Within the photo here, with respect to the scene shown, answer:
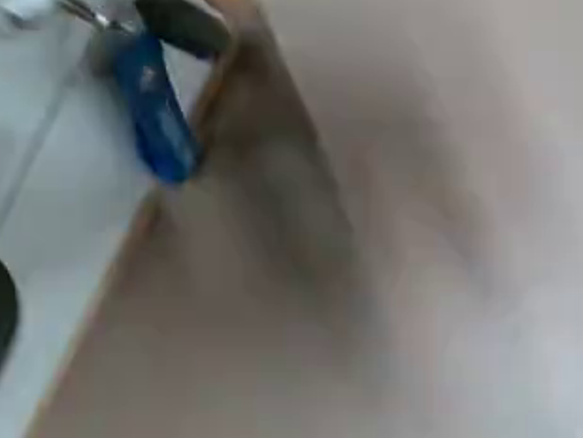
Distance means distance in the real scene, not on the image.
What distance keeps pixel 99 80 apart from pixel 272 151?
0.109 m

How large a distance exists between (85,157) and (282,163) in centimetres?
9.7

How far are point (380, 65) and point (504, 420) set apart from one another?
0.498ft

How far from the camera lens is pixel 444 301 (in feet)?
0.959

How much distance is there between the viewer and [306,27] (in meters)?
0.296

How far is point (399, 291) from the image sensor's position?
0.971 ft

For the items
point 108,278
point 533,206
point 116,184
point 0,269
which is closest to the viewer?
point 0,269

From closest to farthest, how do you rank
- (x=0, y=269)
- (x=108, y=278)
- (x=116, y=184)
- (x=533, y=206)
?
(x=0, y=269)
(x=116, y=184)
(x=533, y=206)
(x=108, y=278)

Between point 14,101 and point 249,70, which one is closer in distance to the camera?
point 14,101

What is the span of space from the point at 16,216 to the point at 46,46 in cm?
5.4

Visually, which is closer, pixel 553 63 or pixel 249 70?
pixel 553 63

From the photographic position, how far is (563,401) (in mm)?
286

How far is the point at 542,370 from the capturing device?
0.286 meters

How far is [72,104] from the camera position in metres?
0.198

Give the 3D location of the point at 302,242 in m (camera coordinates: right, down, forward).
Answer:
(0.005, 0.010, 0.302)

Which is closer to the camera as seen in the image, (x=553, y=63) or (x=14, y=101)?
(x=14, y=101)

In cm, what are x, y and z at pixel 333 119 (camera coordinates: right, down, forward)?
(1.7, -4.0, 29.6)

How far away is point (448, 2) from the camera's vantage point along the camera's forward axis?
0.284 m

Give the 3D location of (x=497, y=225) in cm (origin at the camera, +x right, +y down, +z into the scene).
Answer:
(8.2, 0.3, 28.6)

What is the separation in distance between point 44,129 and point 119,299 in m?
0.140

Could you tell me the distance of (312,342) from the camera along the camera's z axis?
305 millimetres

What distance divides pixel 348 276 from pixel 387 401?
0.179ft

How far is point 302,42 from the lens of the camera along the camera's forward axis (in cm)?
29.7
